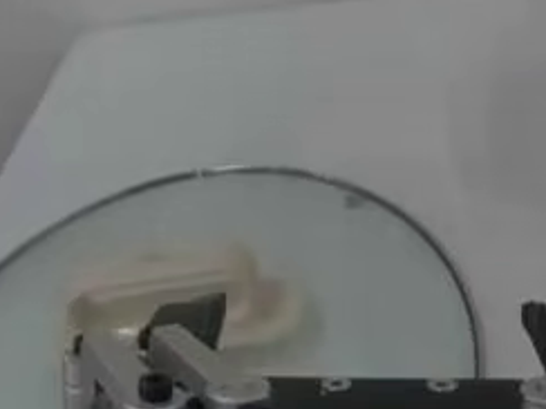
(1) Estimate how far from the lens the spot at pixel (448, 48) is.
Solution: 55.3 cm
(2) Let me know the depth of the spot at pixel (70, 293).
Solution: 34.1 cm
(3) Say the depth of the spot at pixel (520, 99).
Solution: 48.9 cm
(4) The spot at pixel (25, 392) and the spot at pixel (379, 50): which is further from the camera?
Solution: The spot at pixel (379, 50)
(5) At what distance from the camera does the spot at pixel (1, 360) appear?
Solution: 38.7 cm
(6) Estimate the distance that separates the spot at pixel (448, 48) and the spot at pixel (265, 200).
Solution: 21.3 cm
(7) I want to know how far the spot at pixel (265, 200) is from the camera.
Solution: 44.5 cm
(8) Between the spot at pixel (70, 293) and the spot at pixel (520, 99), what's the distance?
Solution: 31.8 cm
